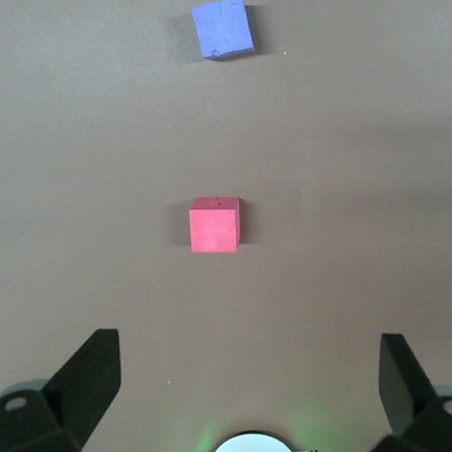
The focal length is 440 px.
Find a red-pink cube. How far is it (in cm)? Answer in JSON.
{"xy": [212, 215], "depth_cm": 57.3}
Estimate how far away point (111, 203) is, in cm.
62.8
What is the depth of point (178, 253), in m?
0.647
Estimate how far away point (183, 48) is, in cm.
57.8
